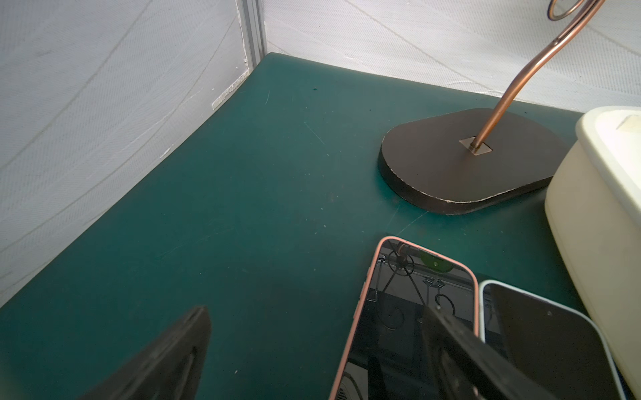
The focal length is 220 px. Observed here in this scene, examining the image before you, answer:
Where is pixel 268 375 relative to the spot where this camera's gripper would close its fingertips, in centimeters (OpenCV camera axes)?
(-2.9, 5.2, 4.0)

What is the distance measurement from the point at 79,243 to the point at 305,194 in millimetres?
194

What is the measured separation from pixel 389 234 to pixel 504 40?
33.9 cm

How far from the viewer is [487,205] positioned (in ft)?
0.695

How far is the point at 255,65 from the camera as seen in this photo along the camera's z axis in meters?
0.435

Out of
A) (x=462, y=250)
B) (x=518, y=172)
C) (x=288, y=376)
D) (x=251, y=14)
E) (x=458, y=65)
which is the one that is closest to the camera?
(x=288, y=376)

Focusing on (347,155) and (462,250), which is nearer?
(462,250)

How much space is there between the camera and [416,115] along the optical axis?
1.045ft

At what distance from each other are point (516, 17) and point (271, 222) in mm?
410

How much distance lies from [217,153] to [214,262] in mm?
129

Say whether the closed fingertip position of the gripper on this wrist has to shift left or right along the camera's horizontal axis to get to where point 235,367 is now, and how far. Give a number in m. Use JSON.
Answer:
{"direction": "left", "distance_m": 0.050}

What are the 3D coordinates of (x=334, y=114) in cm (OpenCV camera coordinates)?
(2.4, -10.4, 31.5)

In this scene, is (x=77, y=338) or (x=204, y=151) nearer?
(x=77, y=338)

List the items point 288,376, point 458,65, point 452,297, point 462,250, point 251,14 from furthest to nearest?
point 251,14 → point 458,65 → point 462,250 → point 452,297 → point 288,376

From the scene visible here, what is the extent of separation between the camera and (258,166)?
9.72 inches

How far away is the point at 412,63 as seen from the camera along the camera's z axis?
14.73 inches

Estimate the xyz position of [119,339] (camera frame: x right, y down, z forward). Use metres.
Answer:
(-0.128, 0.089, 0.145)

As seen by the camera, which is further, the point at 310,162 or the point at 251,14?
the point at 251,14

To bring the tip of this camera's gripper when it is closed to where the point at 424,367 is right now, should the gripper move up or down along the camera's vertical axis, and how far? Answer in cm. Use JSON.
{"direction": "down", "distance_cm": 4.7}

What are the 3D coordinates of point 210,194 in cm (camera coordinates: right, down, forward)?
(-10.4, 0.1, 22.1)

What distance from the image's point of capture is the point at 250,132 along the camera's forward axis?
28.5 cm

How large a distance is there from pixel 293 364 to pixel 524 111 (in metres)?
0.441

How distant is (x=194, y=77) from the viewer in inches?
12.79

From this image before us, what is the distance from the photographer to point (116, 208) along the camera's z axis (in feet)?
0.684

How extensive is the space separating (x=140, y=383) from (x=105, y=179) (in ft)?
0.847

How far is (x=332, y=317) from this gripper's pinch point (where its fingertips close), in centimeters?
6.7

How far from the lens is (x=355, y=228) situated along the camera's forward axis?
7.86 inches
